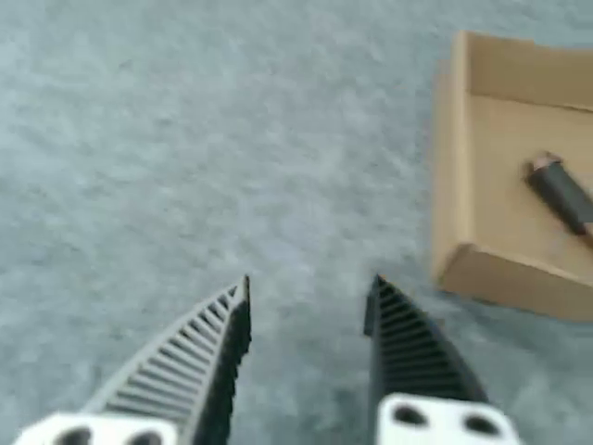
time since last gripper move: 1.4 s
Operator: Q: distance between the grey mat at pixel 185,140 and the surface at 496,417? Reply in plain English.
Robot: My estimate is 196 millimetres.
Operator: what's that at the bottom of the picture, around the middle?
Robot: it's a pair of dark, ridged gripper fingers with white parts at their base.
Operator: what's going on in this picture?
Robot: a gripper with two dark ridged fingers is over a mottled grey surface, with an open cardboard box holding a dark cylindrical object off to the right.
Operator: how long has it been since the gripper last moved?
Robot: 1.4 seconds
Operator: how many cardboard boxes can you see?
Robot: there's one cardboard box.
